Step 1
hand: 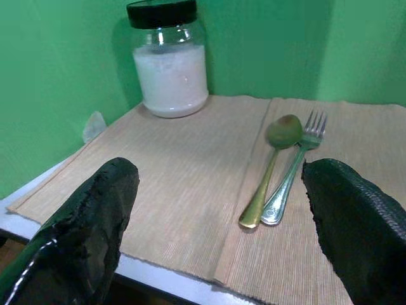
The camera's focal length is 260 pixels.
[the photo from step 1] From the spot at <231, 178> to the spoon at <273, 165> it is 0.052 m.
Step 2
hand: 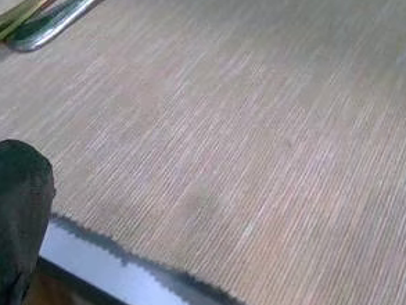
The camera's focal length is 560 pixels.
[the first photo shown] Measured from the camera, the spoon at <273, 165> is 0.300 m away.
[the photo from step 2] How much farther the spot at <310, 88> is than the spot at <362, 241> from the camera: 0.048 m.
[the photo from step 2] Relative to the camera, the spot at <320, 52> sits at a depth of 0.265 m.
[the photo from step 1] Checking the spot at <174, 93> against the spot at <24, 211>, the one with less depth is the spot at <24, 211>.
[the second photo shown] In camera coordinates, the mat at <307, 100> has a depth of 0.245 m.
